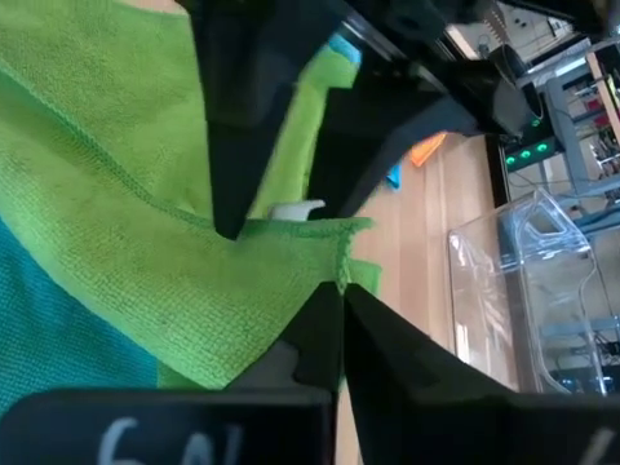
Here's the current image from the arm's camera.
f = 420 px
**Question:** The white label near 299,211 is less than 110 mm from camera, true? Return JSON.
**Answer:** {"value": false}

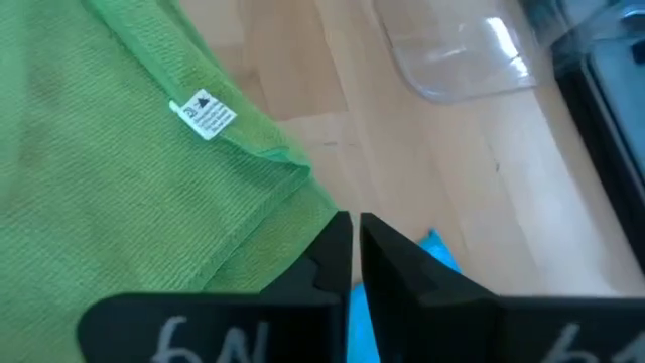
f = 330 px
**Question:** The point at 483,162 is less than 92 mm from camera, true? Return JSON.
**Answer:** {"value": false}

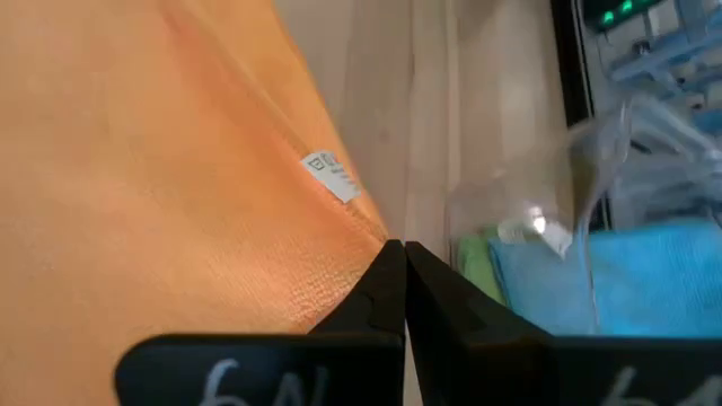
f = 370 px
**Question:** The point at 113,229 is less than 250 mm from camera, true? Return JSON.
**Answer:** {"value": true}

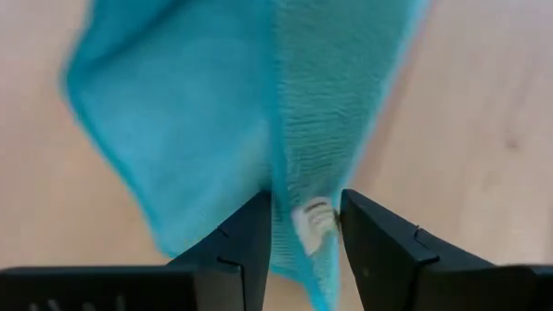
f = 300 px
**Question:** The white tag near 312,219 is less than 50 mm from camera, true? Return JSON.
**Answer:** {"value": false}

